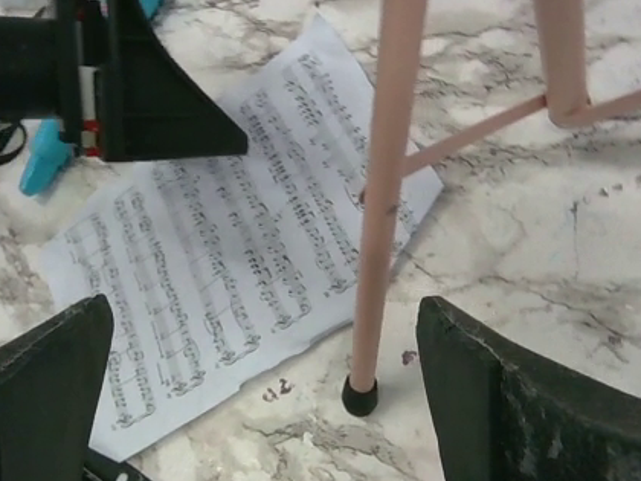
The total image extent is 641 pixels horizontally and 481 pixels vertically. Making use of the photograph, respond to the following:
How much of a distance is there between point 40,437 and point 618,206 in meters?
0.31

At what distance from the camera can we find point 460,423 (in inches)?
4.48

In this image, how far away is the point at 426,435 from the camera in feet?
1.07

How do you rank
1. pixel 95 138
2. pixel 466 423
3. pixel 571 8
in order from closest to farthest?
pixel 466 423, pixel 571 8, pixel 95 138

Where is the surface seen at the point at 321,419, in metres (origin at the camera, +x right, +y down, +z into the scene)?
(0.000, 0.104, 0.352)

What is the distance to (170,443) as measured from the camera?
386mm

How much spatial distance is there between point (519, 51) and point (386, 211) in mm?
206

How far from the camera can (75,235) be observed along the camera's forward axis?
0.47 meters

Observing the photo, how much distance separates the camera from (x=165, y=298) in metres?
0.42

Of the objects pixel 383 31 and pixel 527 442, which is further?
pixel 383 31

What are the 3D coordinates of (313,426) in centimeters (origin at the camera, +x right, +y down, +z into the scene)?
(-0.4, 10.9, 35.2)

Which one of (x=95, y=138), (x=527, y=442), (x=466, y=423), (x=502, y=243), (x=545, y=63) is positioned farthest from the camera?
(x=502, y=243)

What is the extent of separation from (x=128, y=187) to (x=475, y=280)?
0.916ft

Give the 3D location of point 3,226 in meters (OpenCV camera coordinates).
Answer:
(-0.285, -0.012, 0.520)

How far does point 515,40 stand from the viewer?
376mm

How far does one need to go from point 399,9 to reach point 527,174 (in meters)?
0.20

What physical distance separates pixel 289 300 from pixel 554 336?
154 mm

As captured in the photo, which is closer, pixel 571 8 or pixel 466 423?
pixel 466 423

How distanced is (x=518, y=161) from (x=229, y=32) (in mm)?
257

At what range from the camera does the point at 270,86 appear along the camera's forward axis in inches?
17.37

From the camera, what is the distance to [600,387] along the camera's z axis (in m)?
0.09

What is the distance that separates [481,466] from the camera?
0.335 feet
